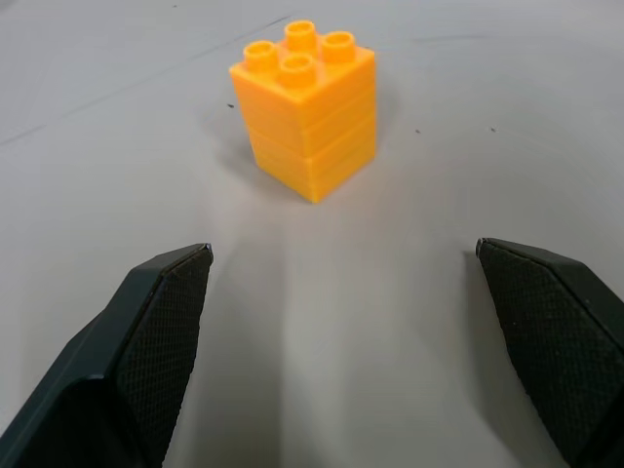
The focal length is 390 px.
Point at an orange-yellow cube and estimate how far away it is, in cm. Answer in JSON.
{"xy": [304, 87], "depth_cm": 9.6}
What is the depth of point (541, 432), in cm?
7.5
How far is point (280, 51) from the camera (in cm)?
10.8
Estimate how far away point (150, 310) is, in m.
0.065
